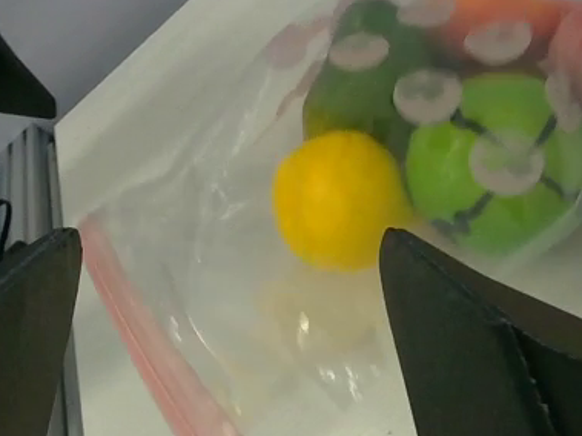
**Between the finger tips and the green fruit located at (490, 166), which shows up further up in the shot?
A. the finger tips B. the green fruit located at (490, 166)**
B. the green fruit located at (490, 166)

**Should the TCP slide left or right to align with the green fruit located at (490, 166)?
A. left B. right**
B. right

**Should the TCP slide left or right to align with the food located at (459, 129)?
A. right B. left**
A. right

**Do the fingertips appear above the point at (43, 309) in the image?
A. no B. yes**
B. yes

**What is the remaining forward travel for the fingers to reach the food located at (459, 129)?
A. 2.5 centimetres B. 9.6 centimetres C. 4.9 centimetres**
B. 9.6 centimetres

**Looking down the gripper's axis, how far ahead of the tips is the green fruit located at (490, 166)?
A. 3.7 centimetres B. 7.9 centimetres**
B. 7.9 centimetres

